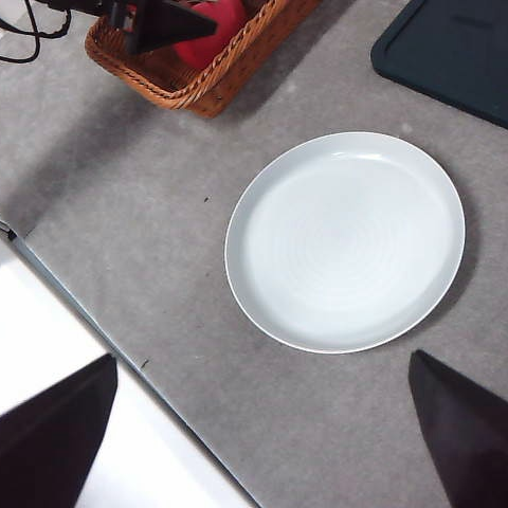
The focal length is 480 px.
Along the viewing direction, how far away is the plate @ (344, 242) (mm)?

379

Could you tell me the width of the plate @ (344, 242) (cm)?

18.7

